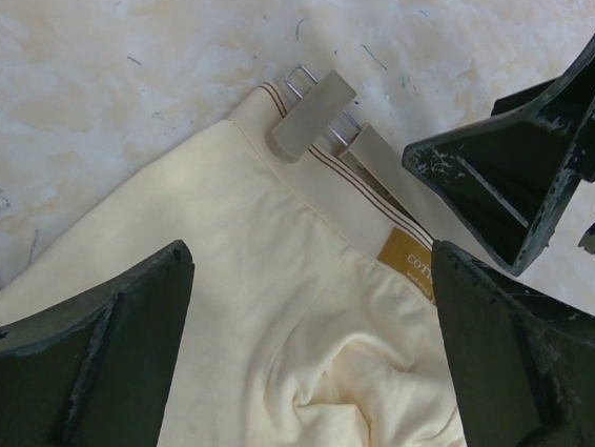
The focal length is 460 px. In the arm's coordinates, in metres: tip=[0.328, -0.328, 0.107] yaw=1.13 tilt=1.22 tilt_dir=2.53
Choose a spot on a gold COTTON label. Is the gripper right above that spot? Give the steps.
Gold COTTON label: pixel (404, 255)
Going straight down, the gripper lands at: (237, 283)
Error right in the picture ≈ 0.089 m
Error up in the picture ≈ 0.018 m
Picture right, in the arm's axes = (cos(yaw), sin(yaw)) = (cos(1.13), sin(1.13)) = (0.427, 0.904)
Picture up, in the arm's axes = (-sin(yaw), cos(yaw)) = (-0.904, 0.427)
Move = error right × picture right + error up × picture up = 0.089 × (0.427, 0.904) + 0.018 × (-0.904, 0.427) = (0.022, 0.088) m
Target = tip + move = (0.328, -0.328) + (0.022, 0.088) = (0.350, -0.240) m
Length of the move = √(0.022² + 0.088²) = 0.091 m
Lined up (within 0.02 m)? 0.091 ≥ 0.02, so no
